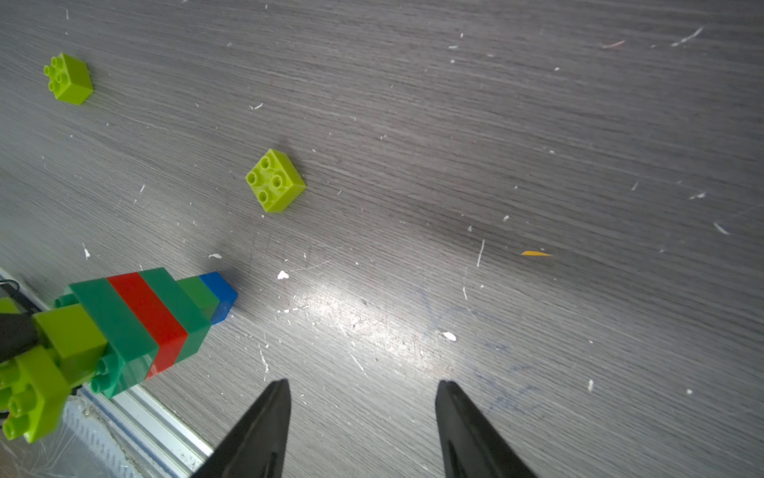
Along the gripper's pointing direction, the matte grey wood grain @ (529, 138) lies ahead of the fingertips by 105 millimetres.
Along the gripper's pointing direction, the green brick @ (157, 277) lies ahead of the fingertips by 106 millimetres.
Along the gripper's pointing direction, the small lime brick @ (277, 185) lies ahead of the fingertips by 134 millimetres.
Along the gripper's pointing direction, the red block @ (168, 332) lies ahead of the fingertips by 73 millimetres.
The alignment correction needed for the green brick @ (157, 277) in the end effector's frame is 162 millimetres left and 26 millimetres down.
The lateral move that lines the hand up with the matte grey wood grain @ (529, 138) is 93 millimetres right.
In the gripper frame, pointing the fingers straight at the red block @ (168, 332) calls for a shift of 137 millimetres left and 45 millimetres down.
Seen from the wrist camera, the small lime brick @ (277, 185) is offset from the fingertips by 71 millimetres left.
